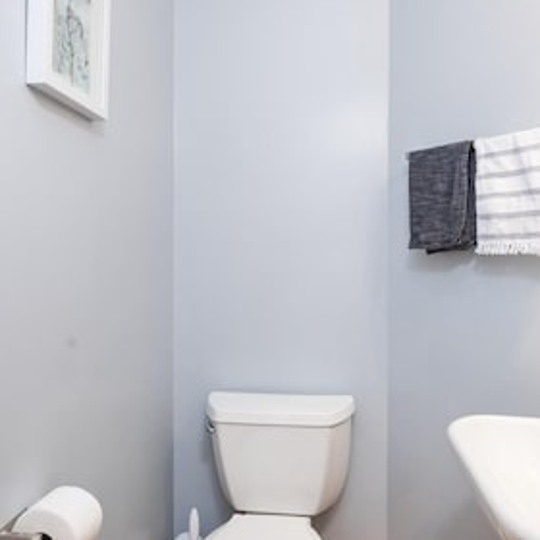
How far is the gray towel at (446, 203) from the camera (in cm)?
146.9
